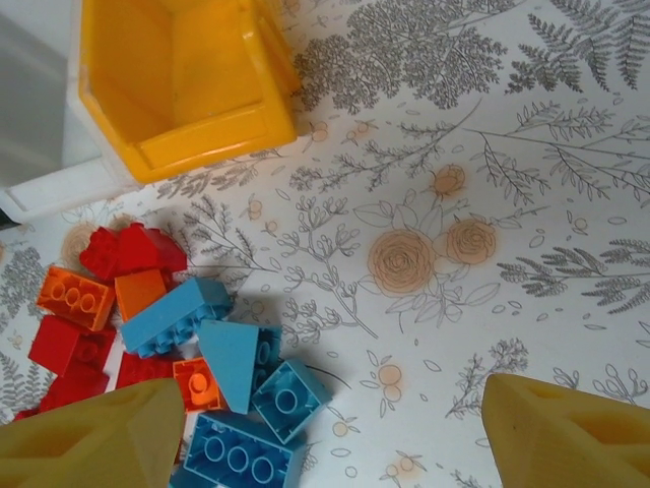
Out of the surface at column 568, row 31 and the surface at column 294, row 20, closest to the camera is the surface at column 568, row 31.
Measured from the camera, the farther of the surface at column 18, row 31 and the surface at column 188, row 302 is the surface at column 18, row 31.
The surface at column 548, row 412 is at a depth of 70 mm.
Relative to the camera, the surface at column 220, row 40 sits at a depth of 320 mm.
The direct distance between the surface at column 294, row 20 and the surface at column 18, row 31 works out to 237 mm.
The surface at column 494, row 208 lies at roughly 225 mm from the camera.
